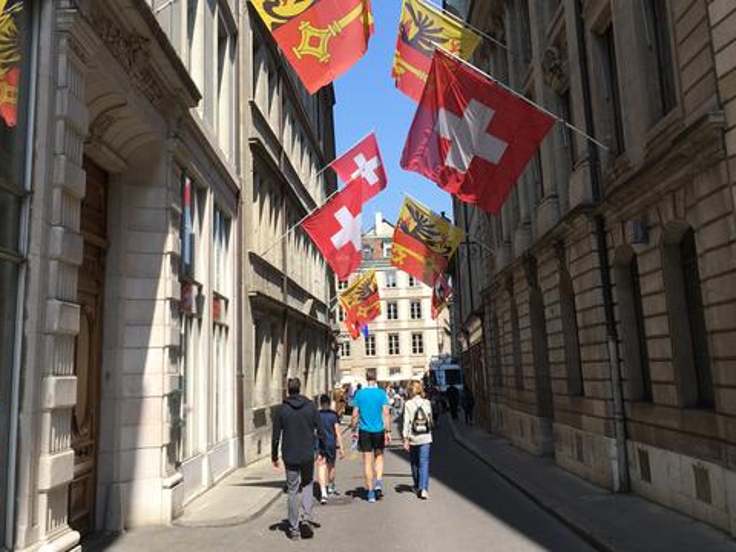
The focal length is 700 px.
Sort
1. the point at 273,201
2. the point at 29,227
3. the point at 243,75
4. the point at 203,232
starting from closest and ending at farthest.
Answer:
1. the point at 29,227
2. the point at 203,232
3. the point at 243,75
4. the point at 273,201

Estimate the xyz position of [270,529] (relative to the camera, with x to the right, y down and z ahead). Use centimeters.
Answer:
(-139, 363, 997)

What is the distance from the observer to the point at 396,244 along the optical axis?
1001 inches

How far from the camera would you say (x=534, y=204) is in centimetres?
1996

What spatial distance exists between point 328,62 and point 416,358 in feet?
223

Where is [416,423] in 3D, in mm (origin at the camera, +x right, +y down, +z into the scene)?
(866, 2651, 12465)

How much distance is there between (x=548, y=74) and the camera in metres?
17.0

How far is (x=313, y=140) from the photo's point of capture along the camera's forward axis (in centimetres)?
3464

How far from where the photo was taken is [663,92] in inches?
442

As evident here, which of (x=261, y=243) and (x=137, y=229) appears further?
(x=261, y=243)

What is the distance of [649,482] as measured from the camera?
37.3ft

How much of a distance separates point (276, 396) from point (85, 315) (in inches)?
532

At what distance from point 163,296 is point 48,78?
14.5 ft

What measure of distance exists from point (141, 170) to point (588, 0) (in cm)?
941

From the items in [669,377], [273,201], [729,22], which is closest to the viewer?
[729,22]

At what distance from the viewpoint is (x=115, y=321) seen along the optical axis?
34.6 feet

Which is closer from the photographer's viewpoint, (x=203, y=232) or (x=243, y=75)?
(x=203, y=232)

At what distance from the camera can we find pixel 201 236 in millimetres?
14453

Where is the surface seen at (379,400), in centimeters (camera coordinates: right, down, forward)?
(21, 230, 1280)

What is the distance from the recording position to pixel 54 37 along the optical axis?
7143 millimetres

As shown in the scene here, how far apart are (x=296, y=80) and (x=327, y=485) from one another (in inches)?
842

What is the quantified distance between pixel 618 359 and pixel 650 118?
441 centimetres

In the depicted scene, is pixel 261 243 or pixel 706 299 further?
pixel 261 243
